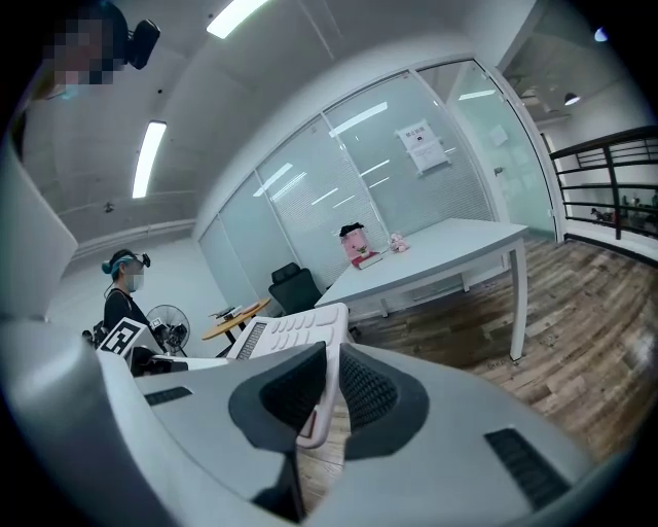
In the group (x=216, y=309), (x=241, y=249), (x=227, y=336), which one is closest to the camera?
(x=227, y=336)

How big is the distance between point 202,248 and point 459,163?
4.42m

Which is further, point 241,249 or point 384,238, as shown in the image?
point 241,249

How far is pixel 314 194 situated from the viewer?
1669mm

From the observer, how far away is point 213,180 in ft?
6.98

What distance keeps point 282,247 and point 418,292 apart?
5.855 ft

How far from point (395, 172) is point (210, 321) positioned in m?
3.91

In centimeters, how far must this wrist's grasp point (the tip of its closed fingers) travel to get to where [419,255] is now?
79.9

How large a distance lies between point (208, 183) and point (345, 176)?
2.56m

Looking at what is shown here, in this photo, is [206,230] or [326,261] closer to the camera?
[326,261]

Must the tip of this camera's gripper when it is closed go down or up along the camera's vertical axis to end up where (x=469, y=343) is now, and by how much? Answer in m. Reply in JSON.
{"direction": "down", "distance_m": 0.507}

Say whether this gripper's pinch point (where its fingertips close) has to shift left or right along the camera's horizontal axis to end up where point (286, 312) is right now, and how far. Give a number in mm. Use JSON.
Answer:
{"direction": "left", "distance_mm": 495}

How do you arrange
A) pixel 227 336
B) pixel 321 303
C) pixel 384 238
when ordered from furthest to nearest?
pixel 227 336
pixel 384 238
pixel 321 303

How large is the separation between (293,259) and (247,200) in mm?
1144

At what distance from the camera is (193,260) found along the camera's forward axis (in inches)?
104.72

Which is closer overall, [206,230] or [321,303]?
[321,303]

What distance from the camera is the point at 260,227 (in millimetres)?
2052

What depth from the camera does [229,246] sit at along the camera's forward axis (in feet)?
7.86

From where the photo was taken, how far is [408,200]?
137.4cm

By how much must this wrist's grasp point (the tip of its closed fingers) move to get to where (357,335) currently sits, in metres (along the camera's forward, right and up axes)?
(1.583, 0.299, -0.741)

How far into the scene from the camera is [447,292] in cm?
147.4

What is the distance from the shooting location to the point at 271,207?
1887mm

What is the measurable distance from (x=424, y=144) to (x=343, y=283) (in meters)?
1.53

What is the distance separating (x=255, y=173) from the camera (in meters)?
1.83

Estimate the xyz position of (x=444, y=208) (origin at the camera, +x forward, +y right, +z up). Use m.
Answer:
(1.272, 1.101, 0.563)

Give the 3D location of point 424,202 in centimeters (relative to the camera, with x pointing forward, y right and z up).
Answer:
(132.8, 90.2, 62.5)

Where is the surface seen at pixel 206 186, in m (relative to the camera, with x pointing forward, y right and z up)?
(2.230, -2.329, 1.469)
